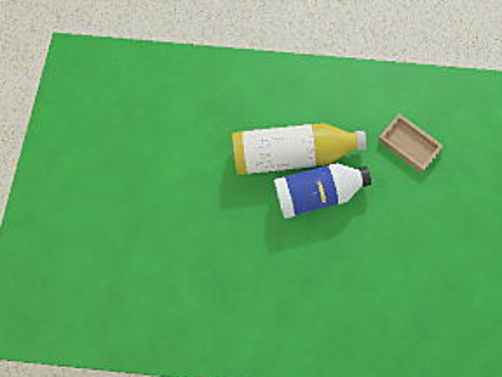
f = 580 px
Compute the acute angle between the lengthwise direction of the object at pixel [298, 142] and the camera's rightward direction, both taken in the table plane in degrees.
5

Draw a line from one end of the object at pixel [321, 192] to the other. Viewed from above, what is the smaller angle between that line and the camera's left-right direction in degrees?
14

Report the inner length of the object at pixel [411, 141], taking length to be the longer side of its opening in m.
0.08

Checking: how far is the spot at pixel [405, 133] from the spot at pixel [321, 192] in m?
0.19

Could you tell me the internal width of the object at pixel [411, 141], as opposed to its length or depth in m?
0.04

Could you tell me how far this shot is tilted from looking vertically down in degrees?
19

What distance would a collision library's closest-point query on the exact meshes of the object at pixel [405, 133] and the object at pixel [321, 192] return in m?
0.06

